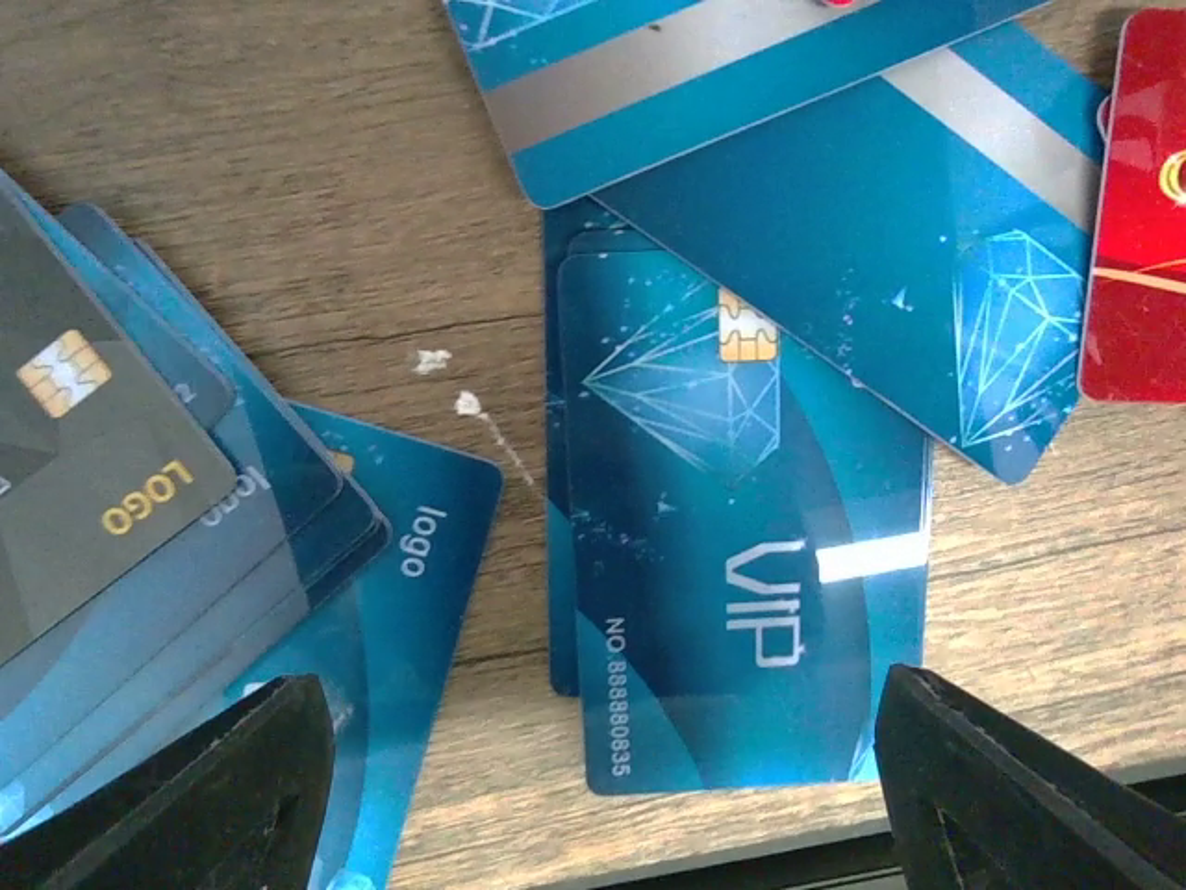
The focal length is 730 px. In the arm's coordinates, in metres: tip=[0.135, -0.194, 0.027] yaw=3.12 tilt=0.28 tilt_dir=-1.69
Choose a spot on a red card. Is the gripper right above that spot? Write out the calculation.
Red card: pixel (1135, 329)
Where the gripper would land: (601, 654)
Offset right in the image ≈ 0.079 m
Offset up in the image ≈ 0.049 m
Image right, in the arm's axes = (cos(yaw), sin(yaw)) = (cos(3.12), sin(3.12)) = (-1.000, 0.022)
Image up, in the arm's axes = (-sin(yaw), cos(yaw)) = (-0.022, -1.000)
Move = offset right · image right + offset up · image up = 0.079 · (-1.000, 0.022) + 0.049 · (-0.022, -1.000) = (-0.080, -0.047) m
Target = tip + move = (0.135, -0.194) + (-0.080, -0.047) = (0.055, -0.241) m
Length of the move = √((-0.080)² + (-0.047)²) = 0.093 m
Lined up (within 0.02 m)? 0.093 ≥ 0.02, so no
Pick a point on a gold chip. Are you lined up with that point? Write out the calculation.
Gold chip: pixel (67, 369)
Where the gripper would land: (601, 654)
Offset right in the image ≈ -0.075 m
Offset up in the image ≈ 0.045 m
Image right, in the arm's axes = (cos(yaw), sin(yaw)) = (cos(3.12), sin(3.12)) = (-1.000, 0.022)
Image up, in the arm's axes = (-sin(yaw), cos(yaw)) = (-0.022, -1.000)
Move = offset right · image right + offset up · image up = -0.075 · (-1.000, 0.022) + 0.045 · (-0.022, -1.000) = (0.074, -0.047) m
Target = tip + move = (0.135, -0.194) + (0.074, -0.047) = (0.209, -0.241) m
Length of the move = √(0.074² + (-0.047)²) = 0.088 m
Lined up (within 0.02 m)? 0.088 ≥ 0.02, so no
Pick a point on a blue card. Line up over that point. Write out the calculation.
Blue card: pixel (751, 505)
Where the gripper would land: (601, 654)
Offset right in the image ≈ 0.023 m
Offset up in the image ≈ 0.024 m
Image right, in the arm's axes = (cos(yaw), sin(yaw)) = (cos(3.12), sin(3.12)) = (-1.000, 0.022)
Image up, in the arm's axes = (-sin(yaw), cos(yaw)) = (-0.022, -1.000)
Move = offset right · image right + offset up · image up = 0.023 · (-1.000, 0.022) + 0.024 · (-0.022, -1.000) = (-0.024, -0.023) m
Target = tip + move = (0.135, -0.194) + (-0.024, -0.023) = (0.111, -0.217) m
Length of the move = √((-0.024)² + (-0.023)²) = 0.033 m
Lined up before moving (within 0.02 m)? 0.033 ≥ 0.02, so no
